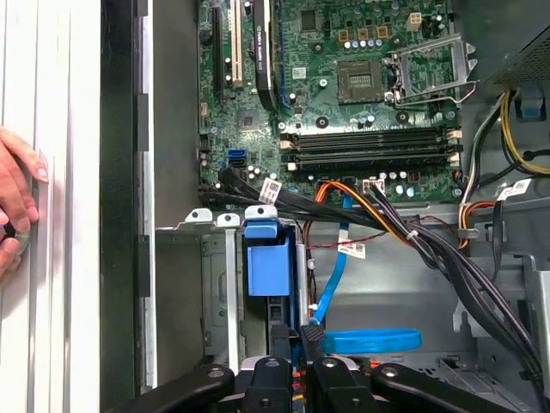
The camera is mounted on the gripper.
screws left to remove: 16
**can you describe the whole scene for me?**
an open desktop computer case is seen from above, with a green motherboard at the top and a bundle of mostly black cables running across the middle. there are blue plastic parts and a blue cable lower down, and black gripper parts reach in from the bottom edge. on the left, someone's hand rests on a pale ribbed metal surface.

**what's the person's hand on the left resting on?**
it's resting on a pale, ribbed metal surface.

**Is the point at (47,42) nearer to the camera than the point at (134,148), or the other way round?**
The point at (134,148).

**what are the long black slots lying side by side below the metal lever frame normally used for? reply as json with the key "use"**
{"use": "holding memory (ram) modules"}

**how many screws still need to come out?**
16 screws

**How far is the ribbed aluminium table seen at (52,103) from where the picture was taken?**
Approximately 14.9 inches.

